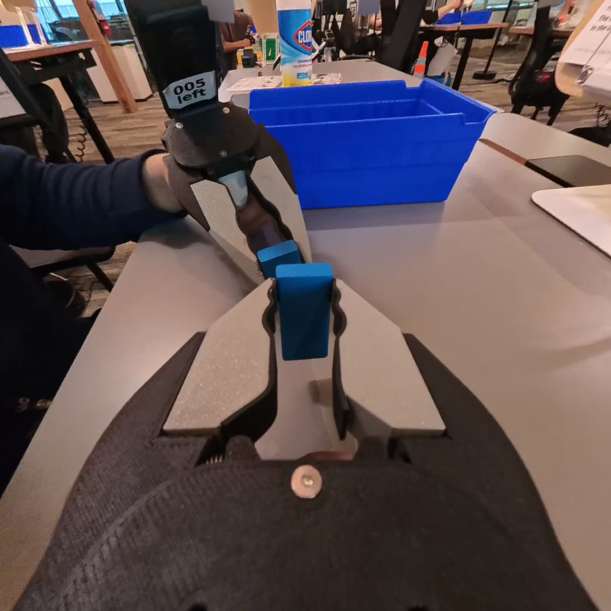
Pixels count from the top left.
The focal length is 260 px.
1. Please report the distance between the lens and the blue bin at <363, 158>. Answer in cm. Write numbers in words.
Thirty centimetres
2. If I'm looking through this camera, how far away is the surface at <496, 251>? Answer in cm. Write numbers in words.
Twenty-eight centimetres
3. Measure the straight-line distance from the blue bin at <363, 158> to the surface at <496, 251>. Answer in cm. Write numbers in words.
Eighteen centimetres
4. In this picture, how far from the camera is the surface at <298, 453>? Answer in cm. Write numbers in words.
Sixteen centimetres
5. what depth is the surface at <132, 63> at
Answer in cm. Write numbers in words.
Three hundred ninety-six centimetres
